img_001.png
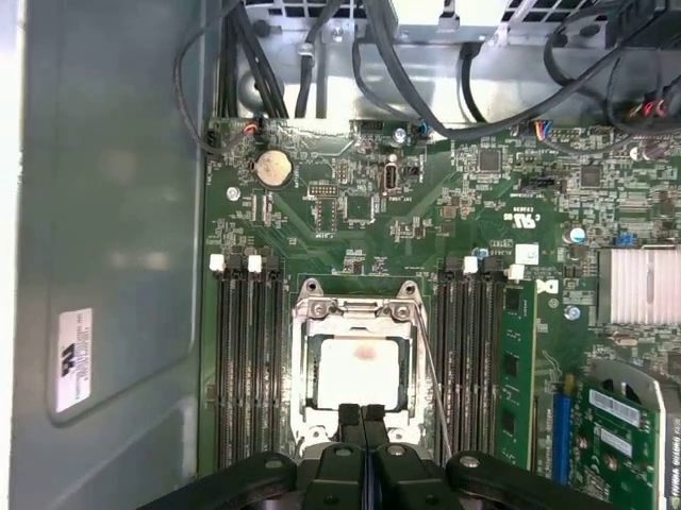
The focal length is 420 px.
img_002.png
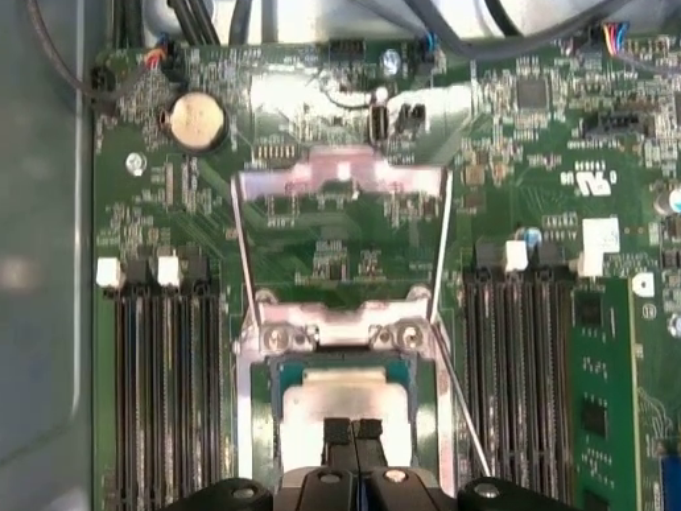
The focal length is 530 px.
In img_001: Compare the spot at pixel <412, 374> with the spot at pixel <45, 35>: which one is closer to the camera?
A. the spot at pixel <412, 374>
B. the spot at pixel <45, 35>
B. the spot at pixel <45, 35>

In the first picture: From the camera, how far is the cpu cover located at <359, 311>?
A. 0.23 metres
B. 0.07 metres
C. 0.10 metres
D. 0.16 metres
A. 0.23 metres

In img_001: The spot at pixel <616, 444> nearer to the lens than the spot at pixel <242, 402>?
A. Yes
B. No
A. Yes

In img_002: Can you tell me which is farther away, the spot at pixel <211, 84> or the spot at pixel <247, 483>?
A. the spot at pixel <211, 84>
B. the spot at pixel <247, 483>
A. the spot at pixel <211, 84>

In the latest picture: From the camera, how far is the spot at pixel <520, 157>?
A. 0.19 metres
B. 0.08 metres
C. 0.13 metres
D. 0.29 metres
A. 0.19 metres

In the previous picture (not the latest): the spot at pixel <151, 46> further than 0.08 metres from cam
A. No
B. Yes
B. Yes

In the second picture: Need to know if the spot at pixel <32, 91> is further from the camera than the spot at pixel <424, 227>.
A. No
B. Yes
A. No

